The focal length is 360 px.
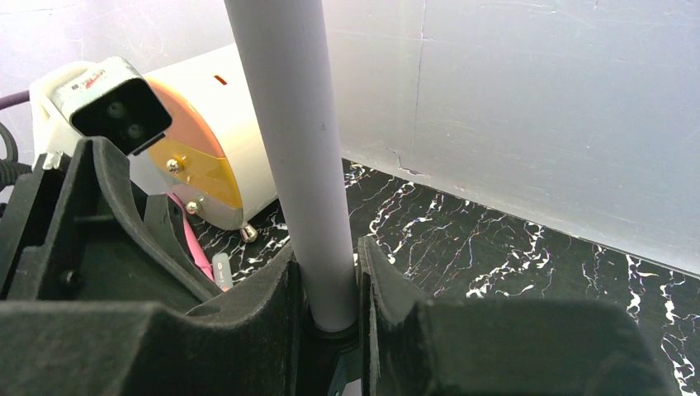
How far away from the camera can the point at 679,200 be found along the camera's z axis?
43.3 centimetres

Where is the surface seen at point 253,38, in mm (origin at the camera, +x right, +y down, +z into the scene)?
(-19, -33, 71)

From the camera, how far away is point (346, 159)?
72.2cm

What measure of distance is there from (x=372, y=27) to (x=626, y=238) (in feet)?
1.574

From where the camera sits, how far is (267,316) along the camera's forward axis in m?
0.075

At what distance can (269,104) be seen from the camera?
0.258 feet

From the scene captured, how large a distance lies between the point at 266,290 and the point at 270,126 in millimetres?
39

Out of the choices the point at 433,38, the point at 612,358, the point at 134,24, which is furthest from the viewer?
the point at 134,24

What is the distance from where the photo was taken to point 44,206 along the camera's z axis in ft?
0.490

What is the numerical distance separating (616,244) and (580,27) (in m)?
0.296

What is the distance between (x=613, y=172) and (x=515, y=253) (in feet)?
0.530

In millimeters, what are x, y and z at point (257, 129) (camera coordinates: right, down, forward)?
(-120, -93, 459)

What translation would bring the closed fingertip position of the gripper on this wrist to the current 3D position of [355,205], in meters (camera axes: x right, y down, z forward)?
(0.016, -0.011, 0.459)

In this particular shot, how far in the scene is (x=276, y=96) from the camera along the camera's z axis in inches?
3.04

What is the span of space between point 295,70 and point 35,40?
1.994 feet

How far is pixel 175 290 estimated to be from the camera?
144 millimetres

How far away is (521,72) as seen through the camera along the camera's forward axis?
46.7cm

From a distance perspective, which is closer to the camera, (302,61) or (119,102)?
(302,61)

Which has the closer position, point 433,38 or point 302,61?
point 302,61

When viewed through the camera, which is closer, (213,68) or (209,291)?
(209,291)

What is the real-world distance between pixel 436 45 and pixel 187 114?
353mm

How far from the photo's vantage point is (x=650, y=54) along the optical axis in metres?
0.382

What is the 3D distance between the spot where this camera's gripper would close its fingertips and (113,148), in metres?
0.109

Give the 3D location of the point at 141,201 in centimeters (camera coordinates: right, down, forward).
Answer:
(-11.5, 0.0, 19.6)

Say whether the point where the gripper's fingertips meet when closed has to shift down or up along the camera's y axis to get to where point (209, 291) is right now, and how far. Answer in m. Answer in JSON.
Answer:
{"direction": "down", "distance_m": 0.021}

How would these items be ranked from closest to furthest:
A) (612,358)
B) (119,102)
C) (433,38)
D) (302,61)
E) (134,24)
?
1. (612,358)
2. (302,61)
3. (119,102)
4. (433,38)
5. (134,24)

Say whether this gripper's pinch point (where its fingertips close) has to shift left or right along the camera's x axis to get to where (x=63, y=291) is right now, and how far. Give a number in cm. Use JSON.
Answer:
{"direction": "left", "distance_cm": 10.0}
